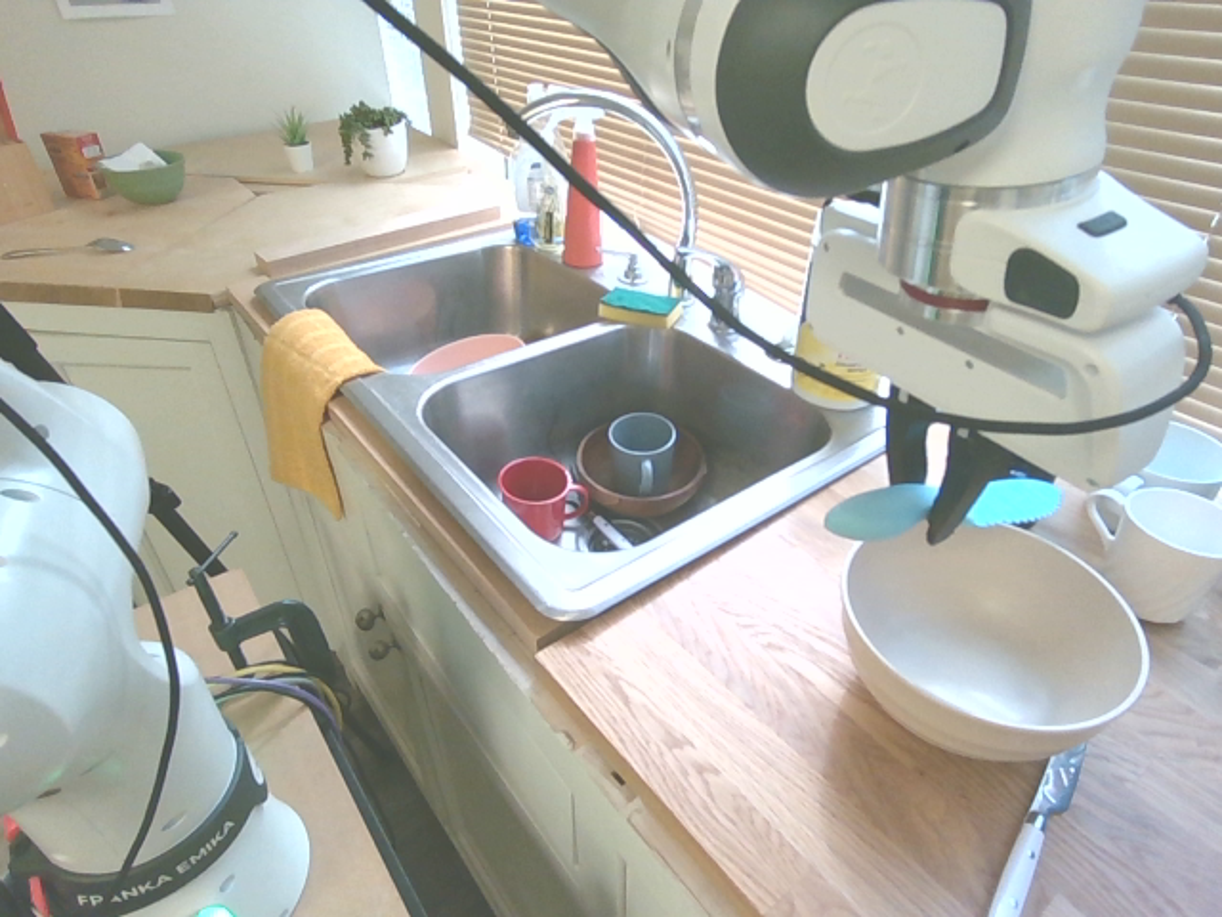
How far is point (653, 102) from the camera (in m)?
0.353
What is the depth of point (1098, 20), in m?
0.261
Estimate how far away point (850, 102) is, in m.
0.249
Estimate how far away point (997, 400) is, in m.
0.354
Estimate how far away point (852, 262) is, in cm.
40.9
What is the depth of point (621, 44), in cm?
34.1
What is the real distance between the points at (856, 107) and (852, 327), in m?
0.192
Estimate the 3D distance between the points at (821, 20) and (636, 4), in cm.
12.6
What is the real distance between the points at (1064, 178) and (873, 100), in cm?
10.2
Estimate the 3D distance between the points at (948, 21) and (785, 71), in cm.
5.2
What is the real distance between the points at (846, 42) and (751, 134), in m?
0.040
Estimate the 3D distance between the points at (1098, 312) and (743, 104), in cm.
15.4
